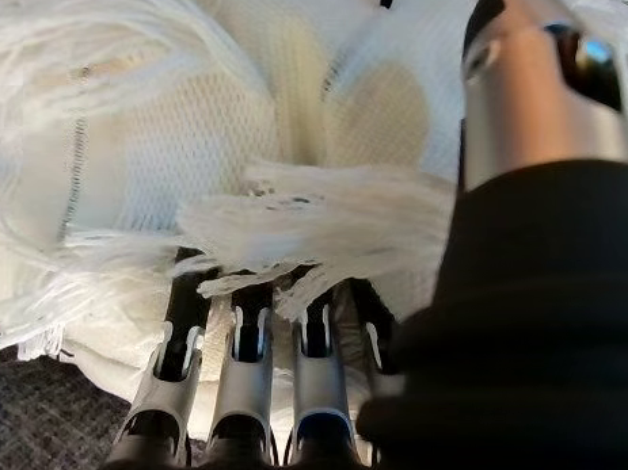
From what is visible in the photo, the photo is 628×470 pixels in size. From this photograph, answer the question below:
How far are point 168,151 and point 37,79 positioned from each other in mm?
52

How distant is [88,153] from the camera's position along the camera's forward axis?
129 mm

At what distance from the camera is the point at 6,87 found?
0.435 ft

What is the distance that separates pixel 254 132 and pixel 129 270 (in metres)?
0.056

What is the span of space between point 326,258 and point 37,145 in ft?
0.329

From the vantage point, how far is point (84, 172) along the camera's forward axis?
5.03 inches

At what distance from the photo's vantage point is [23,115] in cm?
13.1

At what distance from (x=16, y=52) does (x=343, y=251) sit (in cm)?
12.6

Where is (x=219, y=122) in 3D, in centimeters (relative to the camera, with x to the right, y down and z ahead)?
(-3.0, -3.5, 12.9)

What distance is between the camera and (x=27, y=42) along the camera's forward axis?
0.133 meters

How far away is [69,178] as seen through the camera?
0.127 metres

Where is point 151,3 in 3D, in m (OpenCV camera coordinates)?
(-0.053, -0.075, 0.134)

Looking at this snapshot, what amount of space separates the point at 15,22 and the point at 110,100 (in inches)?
1.67

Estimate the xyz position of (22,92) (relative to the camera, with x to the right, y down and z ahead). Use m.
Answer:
(-0.096, -0.047, 0.132)

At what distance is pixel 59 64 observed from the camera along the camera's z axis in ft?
0.435

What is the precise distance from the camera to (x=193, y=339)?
10.6 centimetres

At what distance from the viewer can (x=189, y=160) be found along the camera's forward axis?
12.8cm
